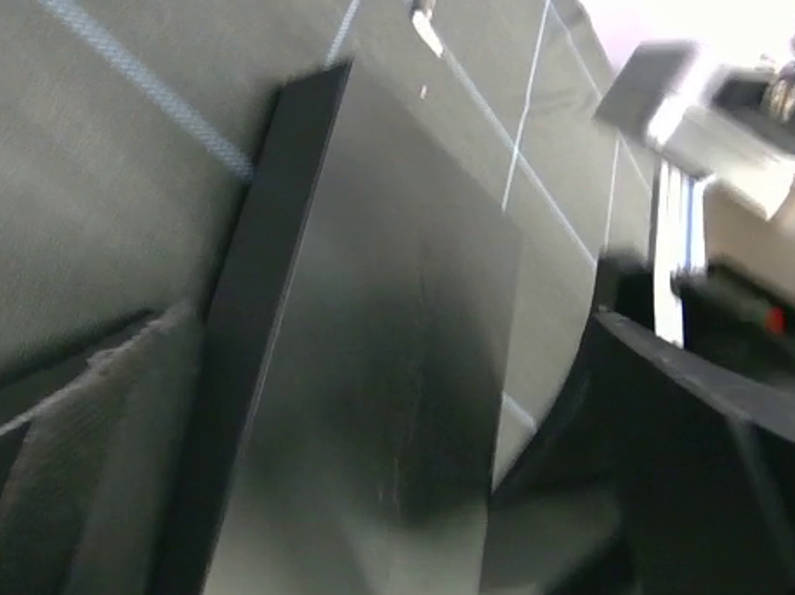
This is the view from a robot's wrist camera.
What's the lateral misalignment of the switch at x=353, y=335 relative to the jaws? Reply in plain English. It comes to 0.9 cm to the left.
